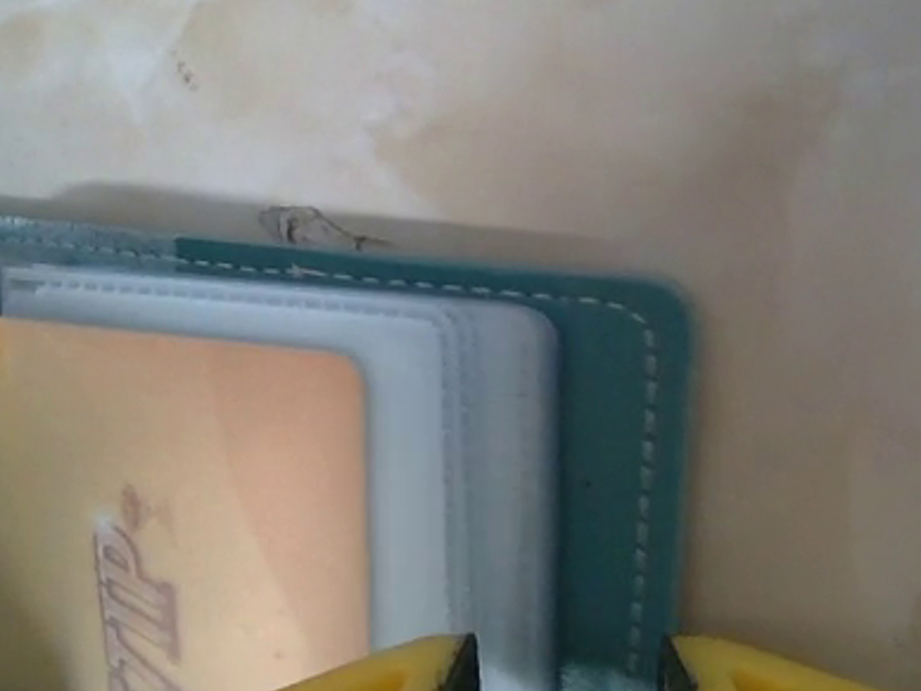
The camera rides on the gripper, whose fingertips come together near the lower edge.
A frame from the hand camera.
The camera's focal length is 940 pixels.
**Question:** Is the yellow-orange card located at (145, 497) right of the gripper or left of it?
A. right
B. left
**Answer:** B. left

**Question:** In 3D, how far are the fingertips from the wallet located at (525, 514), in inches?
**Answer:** 0.7 inches

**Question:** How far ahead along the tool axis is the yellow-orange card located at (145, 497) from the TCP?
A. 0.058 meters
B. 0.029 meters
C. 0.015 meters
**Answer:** C. 0.015 meters

